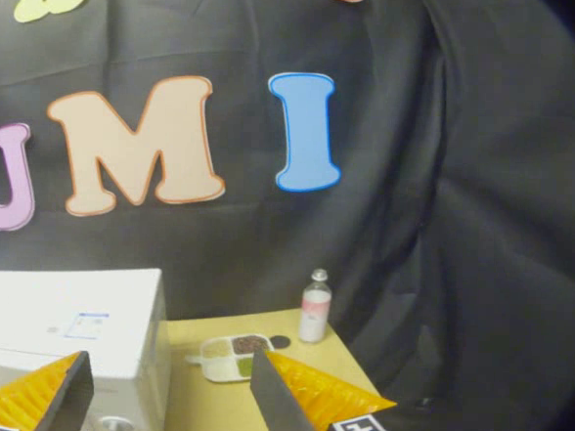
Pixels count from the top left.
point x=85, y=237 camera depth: 58.3 centimetres
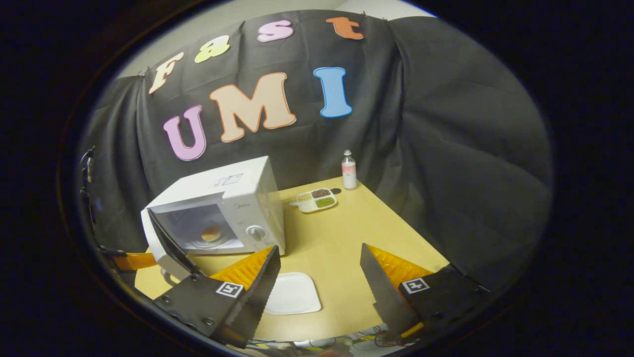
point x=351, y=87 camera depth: 63.0 centimetres
